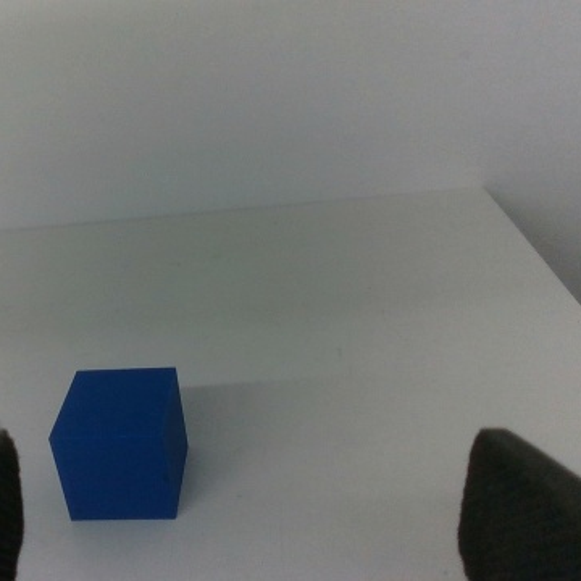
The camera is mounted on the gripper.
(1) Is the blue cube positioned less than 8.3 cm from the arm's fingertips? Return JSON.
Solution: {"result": false}
